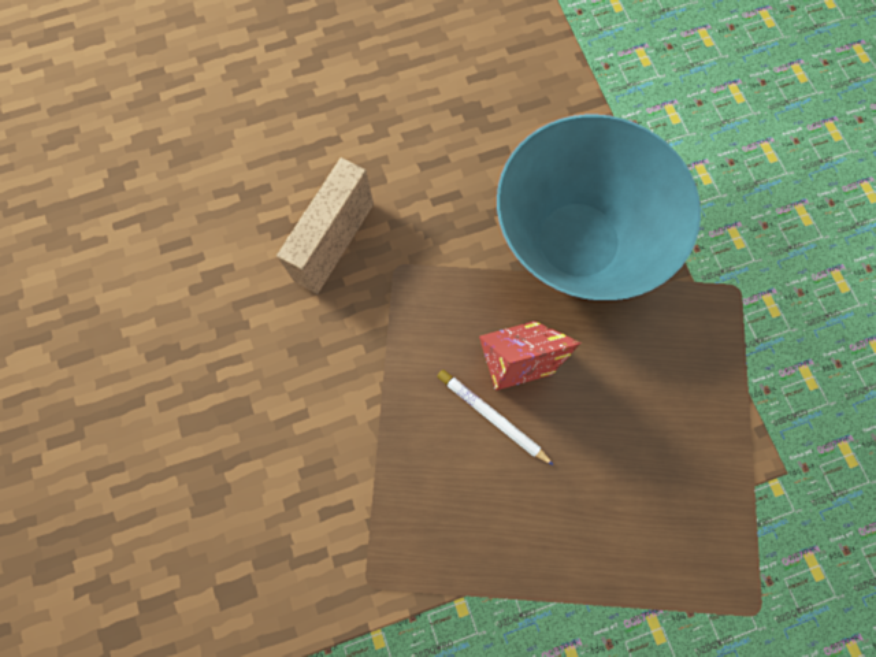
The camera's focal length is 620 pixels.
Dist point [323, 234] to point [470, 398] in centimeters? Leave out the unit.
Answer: 18.4
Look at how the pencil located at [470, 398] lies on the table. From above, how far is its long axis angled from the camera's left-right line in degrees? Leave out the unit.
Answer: 40
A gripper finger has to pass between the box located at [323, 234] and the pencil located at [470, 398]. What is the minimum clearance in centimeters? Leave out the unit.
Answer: 13.3
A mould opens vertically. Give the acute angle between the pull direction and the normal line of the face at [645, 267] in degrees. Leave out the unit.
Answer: 59
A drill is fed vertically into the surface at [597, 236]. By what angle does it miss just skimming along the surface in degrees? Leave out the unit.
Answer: 90
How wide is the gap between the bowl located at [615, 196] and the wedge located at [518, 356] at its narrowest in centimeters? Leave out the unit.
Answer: 3.1
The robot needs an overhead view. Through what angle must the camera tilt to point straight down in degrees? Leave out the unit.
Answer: 15
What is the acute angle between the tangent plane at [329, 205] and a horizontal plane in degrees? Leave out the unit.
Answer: 0
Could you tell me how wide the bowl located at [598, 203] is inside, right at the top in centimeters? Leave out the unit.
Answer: 15.9
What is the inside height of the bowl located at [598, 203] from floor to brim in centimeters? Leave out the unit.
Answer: 7.3
